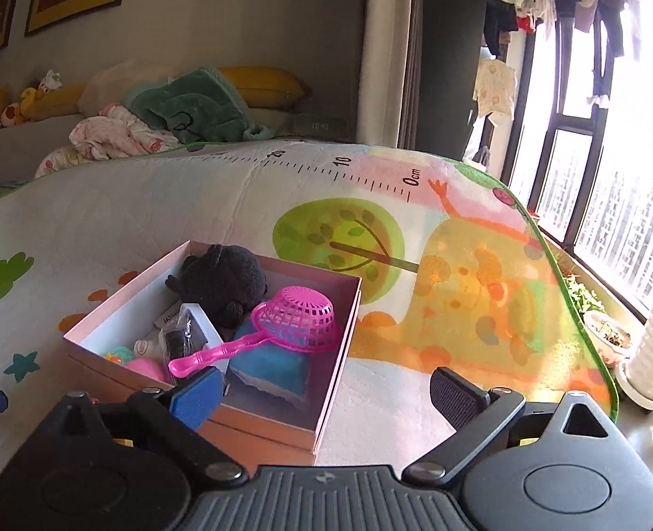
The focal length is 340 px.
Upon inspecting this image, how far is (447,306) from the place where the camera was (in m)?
0.402

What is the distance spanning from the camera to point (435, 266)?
41.9 centimetres

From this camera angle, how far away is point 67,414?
2.56 inches

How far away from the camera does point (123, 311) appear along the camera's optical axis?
265 mm

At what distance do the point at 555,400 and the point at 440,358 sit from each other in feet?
0.535

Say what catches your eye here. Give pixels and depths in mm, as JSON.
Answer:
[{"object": "blue packet", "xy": [274, 365], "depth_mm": 248}, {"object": "colourful play mat", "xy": [413, 263], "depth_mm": 420}, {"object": "pink toy strainer", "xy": [293, 324], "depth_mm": 276}, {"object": "black plush", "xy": [223, 282], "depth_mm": 298}, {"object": "green blanket", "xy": [191, 106], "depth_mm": 873}, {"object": "pink cardboard box", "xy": [334, 370], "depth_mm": 217}]

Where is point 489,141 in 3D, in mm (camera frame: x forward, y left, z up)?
(3072, -1644, 1280)

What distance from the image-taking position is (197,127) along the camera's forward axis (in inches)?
35.49

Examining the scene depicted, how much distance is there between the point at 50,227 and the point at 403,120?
0.728m

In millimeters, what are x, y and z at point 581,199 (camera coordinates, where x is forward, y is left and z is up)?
(2003, -1872, 521)

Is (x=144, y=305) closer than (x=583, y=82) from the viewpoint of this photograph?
Yes

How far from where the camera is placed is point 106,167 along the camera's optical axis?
499mm

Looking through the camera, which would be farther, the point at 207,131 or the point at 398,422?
the point at 207,131

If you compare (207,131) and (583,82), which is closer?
(207,131)

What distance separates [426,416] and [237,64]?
124.6cm

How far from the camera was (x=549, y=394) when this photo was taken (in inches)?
13.09

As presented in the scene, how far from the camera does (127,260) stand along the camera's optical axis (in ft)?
1.343

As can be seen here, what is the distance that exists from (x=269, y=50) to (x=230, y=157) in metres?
0.832
